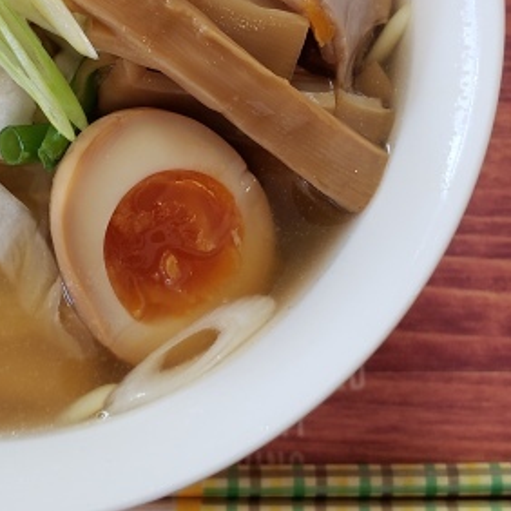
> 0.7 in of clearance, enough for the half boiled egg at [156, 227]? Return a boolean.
False
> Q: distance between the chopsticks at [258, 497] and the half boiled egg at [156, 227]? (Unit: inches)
Roughly 2.5 in.
